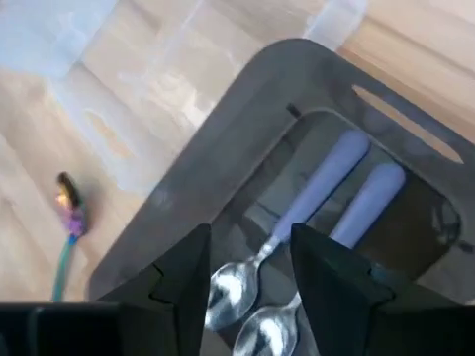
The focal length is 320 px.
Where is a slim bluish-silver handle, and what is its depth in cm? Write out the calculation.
Location: (384, 182)
Opposite edges: (356, 195), (380, 214)
Size in the image = √((380 - 356)² + (214 - 195)²) = 31 px
Physical size ≈ 1.8 cm
Depth = focal length × physical size / size in the image = 320 × 1.8 / 31 = 18.6 cm
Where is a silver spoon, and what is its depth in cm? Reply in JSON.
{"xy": [235, 277], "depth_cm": 22.5}
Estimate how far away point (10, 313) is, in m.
0.034
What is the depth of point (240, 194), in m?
0.240
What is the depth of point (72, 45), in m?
0.335
